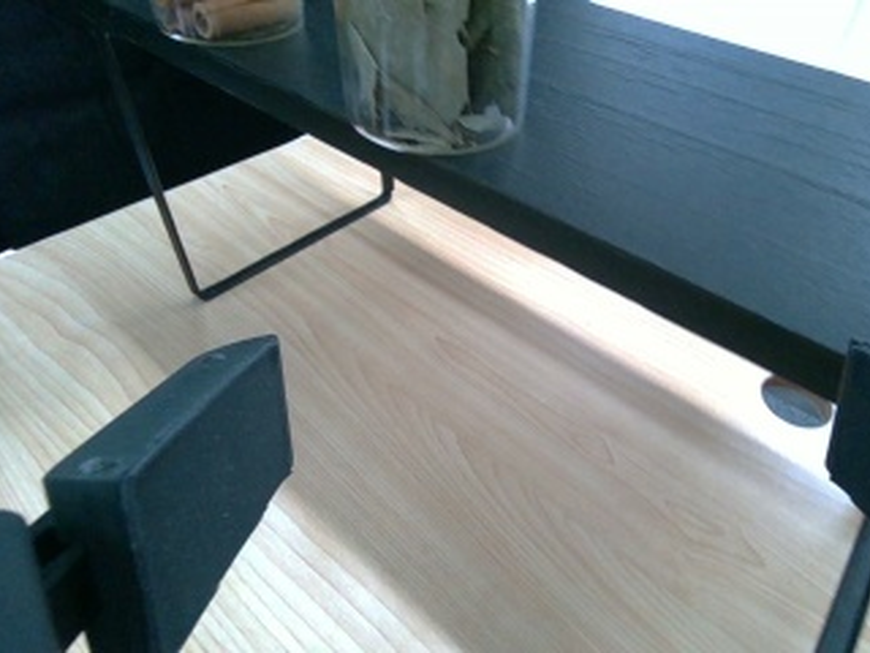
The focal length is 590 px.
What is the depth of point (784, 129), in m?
0.23
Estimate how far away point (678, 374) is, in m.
0.43
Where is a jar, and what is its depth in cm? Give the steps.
Pixel: (430, 53)
Edges: (343, 77), (526, 77)
Size in pixels = 526 − 343 = 183 px
Actual size ≈ 6.1 cm
Depth = focal length × actual size / size in pixels = 590 × 6.1 / 183 = 19.7 cm
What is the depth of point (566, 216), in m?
0.18
